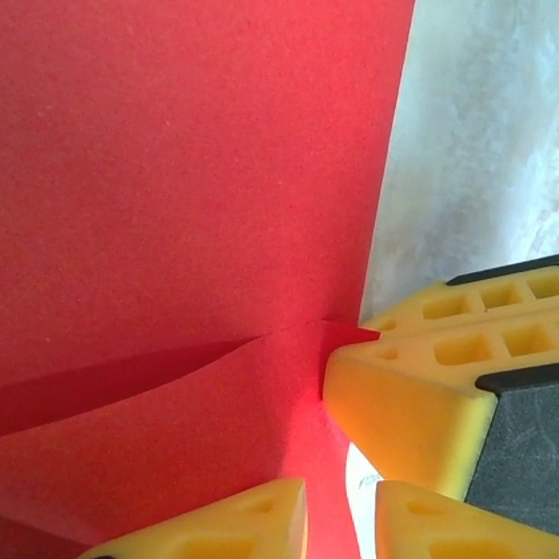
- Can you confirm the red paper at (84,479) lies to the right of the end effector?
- no
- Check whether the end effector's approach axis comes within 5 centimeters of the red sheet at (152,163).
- no
